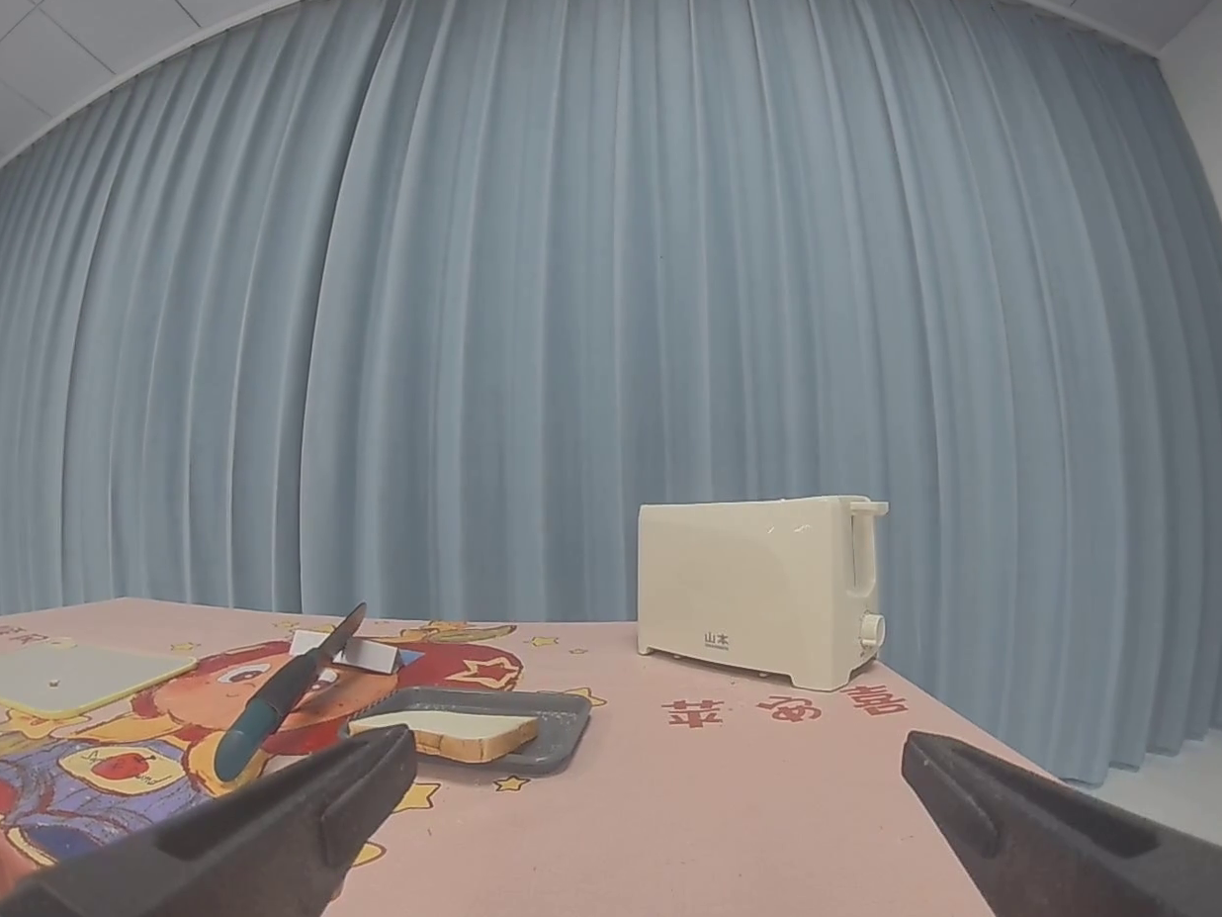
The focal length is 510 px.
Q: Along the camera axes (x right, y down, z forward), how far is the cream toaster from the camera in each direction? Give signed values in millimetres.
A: (88, 89, 429)
